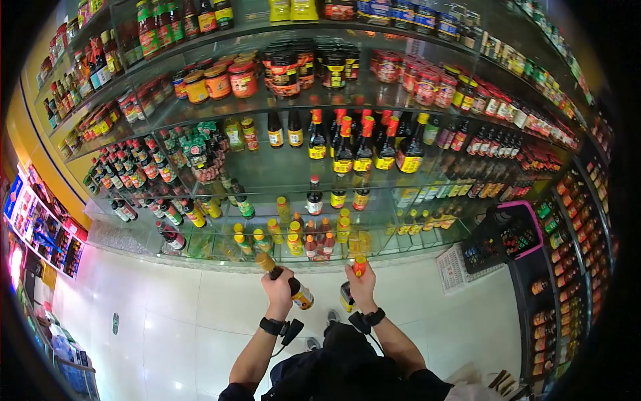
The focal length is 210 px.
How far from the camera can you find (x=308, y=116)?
0.764m

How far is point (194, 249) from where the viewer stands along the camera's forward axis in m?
1.326

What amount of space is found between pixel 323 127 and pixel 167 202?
2.658ft

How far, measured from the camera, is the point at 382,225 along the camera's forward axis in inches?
49.42

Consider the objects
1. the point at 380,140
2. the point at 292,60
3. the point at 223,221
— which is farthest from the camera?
the point at 223,221

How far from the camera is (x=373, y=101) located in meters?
0.612

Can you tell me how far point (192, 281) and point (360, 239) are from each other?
1.342 metres

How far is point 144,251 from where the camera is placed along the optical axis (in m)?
1.197

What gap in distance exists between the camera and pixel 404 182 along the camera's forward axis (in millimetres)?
859

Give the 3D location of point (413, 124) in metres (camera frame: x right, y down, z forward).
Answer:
(0.387, -0.238, 0.682)

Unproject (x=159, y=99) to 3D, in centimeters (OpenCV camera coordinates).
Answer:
(-51.9, -29.9, 51.2)

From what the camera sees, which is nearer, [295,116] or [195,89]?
[195,89]

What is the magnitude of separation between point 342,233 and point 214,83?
38.29 inches

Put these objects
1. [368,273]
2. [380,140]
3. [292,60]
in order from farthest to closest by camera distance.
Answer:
[380,140], [368,273], [292,60]

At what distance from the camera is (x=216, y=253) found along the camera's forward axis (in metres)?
1.290

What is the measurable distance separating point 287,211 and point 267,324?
87.1cm

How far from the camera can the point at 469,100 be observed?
42.7 cm

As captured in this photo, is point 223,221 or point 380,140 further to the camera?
point 223,221

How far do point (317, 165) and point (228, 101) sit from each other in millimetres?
418

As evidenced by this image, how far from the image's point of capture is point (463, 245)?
1.185m

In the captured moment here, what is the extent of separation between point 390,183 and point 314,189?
1.129 ft

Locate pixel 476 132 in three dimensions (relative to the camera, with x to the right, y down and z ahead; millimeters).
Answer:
(785, -261, 713)
